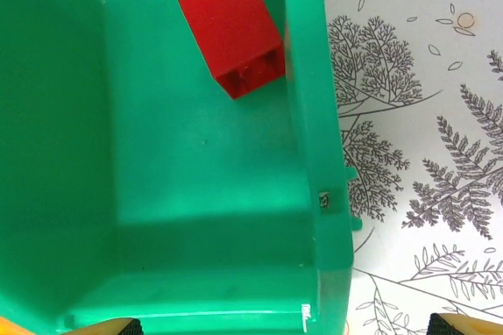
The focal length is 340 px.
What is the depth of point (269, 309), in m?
0.13
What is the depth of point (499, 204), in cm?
15.8
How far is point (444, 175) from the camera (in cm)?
16.1
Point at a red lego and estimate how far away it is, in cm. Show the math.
Position in the image: (234, 39)
Endpoints: (201, 50), (271, 16)
Size in the image = √((271 − 201)² + (50 − 16)²) = 78 px
Actual size ≈ 3.1 cm
Depth = focal length × actual size / size in the image = 340 × 3.1 / 78 = 13.5 cm
